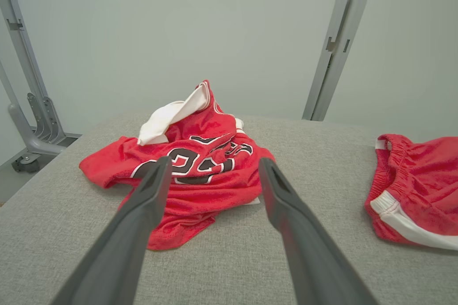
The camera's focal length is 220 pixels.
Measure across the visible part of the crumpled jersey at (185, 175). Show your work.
Physical size: about 14.1 cm
Opposite edges: (147, 120), (214, 218)
Apparent size = sqrt((214 - 147)^2 + (218 - 120)^2) = 119 px
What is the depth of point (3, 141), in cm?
72.4
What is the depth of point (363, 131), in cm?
41.6
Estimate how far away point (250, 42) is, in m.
0.648
